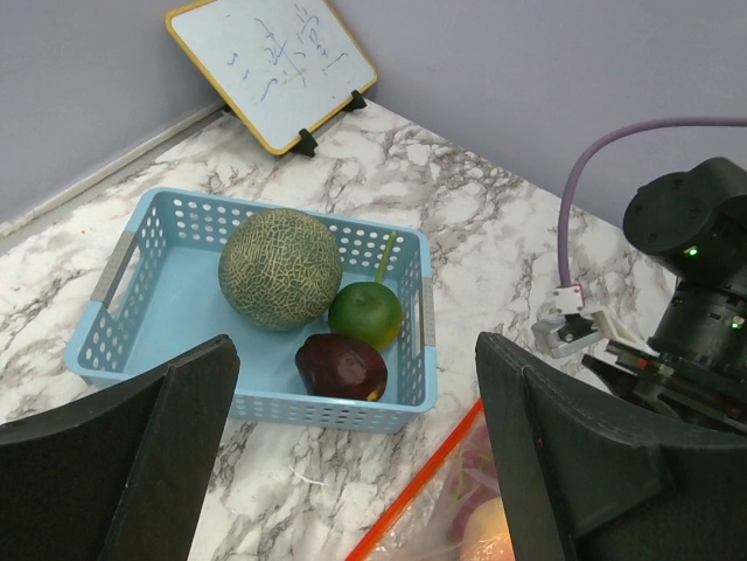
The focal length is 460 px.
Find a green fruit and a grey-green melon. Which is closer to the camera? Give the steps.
Green fruit: pixel (367, 310), depth ≈ 45.5 cm
Grey-green melon: pixel (281, 263), depth ≈ 39.9 cm
Depths: 39.9 < 45.5
Closer to the camera: grey-green melon
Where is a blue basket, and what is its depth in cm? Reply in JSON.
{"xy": [156, 304], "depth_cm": 47.3}
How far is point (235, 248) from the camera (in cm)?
41.3
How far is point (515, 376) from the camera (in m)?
0.112
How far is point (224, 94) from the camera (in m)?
0.585
